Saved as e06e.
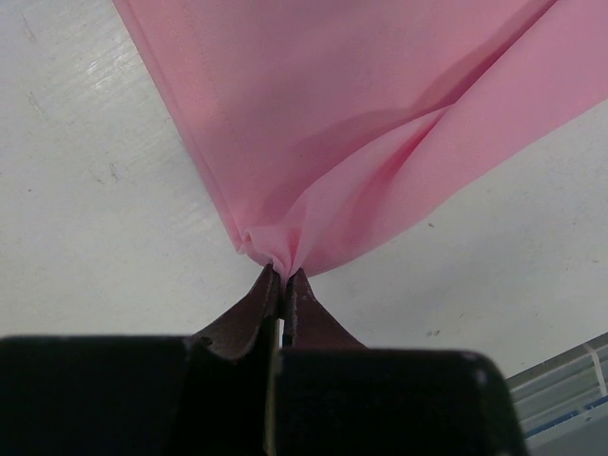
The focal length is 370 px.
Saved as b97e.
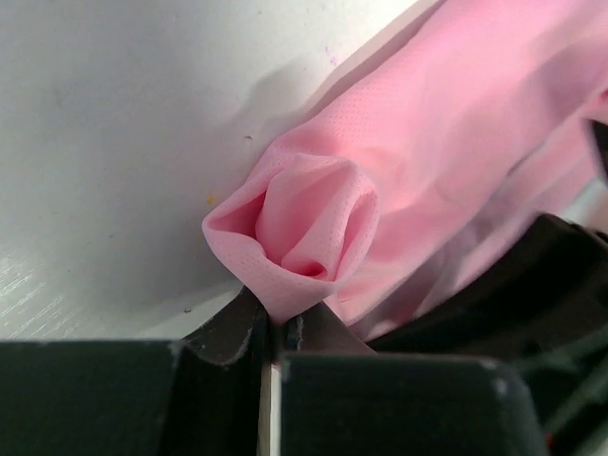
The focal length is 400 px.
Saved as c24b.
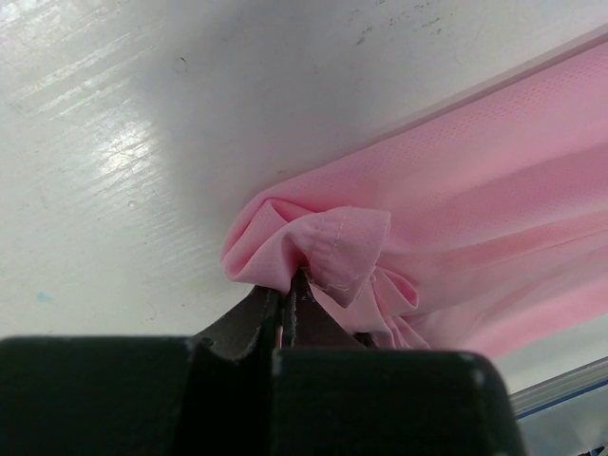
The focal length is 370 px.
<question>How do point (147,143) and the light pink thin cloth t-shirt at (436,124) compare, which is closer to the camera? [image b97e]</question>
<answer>point (147,143)</answer>
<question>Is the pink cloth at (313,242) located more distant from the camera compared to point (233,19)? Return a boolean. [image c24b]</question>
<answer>true</answer>
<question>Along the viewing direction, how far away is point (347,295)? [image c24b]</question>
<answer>approximately 0.148 m</answer>
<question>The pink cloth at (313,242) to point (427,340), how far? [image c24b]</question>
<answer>approximately 0.138 m</answer>
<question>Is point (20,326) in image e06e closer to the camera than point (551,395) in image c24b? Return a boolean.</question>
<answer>true</answer>
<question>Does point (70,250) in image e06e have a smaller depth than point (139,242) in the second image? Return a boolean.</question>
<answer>false</answer>
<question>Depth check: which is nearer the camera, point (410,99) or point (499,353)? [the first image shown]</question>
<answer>point (410,99)</answer>
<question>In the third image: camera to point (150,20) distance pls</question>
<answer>approximately 0.089 m</answer>
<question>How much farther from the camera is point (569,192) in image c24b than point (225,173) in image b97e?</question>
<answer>0.036 m</answer>
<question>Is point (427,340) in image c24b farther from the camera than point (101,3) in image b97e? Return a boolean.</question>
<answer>true</answer>
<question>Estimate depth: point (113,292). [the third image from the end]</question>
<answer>approximately 0.197 m</answer>
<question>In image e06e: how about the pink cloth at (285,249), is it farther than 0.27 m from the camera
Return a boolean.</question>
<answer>false</answer>
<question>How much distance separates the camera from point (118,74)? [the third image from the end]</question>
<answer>approximately 0.151 m</answer>
